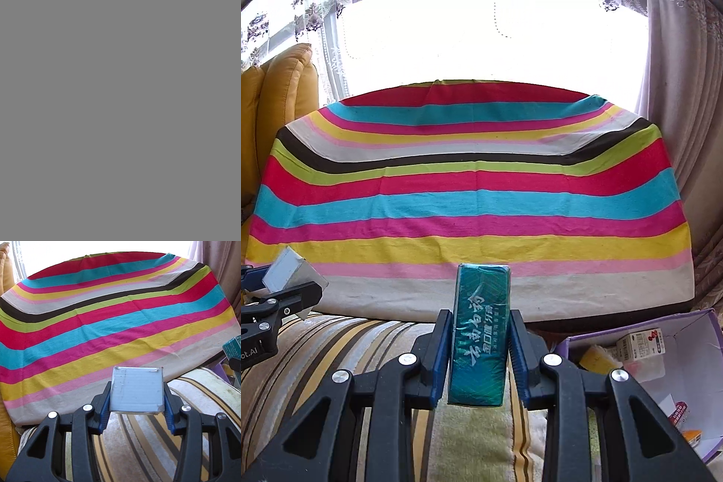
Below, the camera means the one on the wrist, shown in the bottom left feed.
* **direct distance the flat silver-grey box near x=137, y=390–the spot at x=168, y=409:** 0.031 metres
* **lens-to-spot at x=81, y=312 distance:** 0.371 metres
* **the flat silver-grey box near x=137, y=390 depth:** 0.099 metres
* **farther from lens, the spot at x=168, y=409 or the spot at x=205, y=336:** the spot at x=205, y=336
